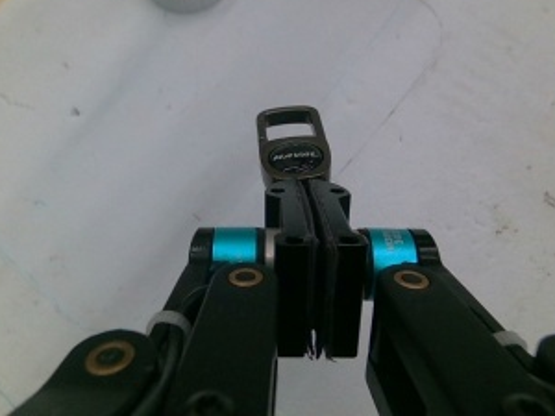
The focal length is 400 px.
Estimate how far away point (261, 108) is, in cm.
24.2
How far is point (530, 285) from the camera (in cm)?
21.8
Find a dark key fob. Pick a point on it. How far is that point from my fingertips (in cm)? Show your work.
Where the fingertips would meet: pixel (298, 220), depth ≈ 11.4 cm
Dark key fob: pixel (293, 156), depth ≈ 16.1 cm
Forward = object depth - fingertip depth = 16.1 - 11.4 = 4.7 cm
Right of the fingertips ≈ 0.2 cm
Down from the fingertips ≈ -2.3 cm
Distance = √(forward² + right² + down²) = √(4.7² + 0.2² + (-2.3)²) = 5.2 cm
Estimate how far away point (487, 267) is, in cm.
22.0
